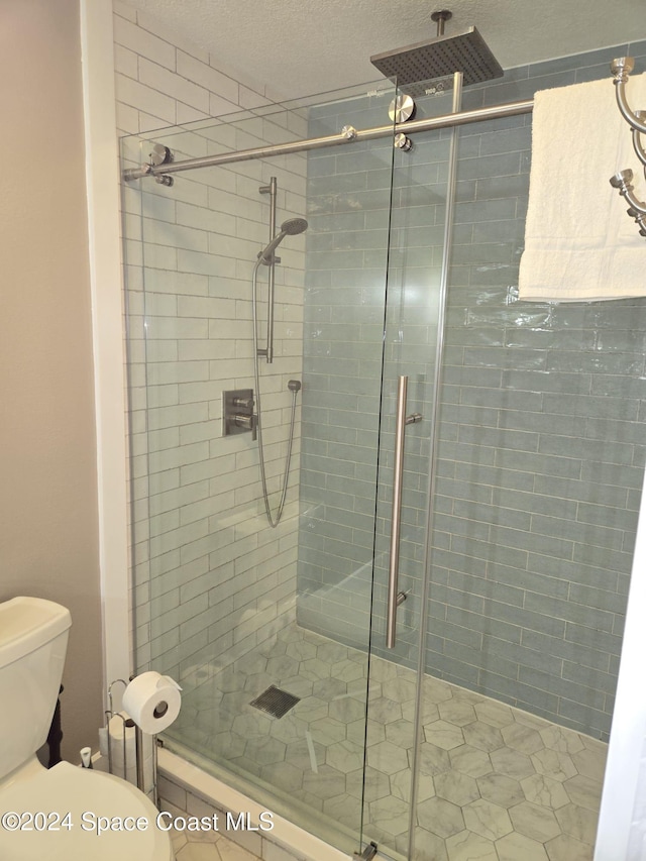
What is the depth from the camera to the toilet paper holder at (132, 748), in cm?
170.7
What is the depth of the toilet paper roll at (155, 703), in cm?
160.6
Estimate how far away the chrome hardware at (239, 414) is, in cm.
189.6
